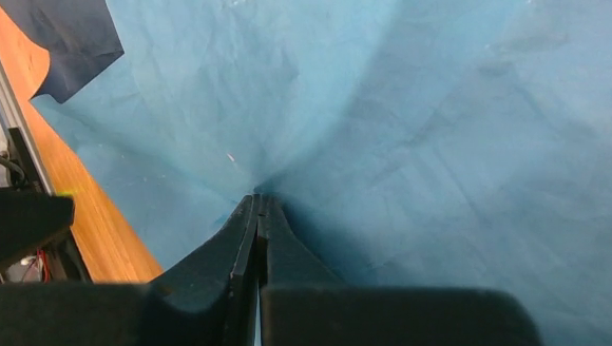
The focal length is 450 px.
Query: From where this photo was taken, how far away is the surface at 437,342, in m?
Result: approx. 0.032 m
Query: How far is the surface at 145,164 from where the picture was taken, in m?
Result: approx. 0.208 m
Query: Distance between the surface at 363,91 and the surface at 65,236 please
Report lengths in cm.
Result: approx. 35.3 cm
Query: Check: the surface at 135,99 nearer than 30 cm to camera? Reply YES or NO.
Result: YES
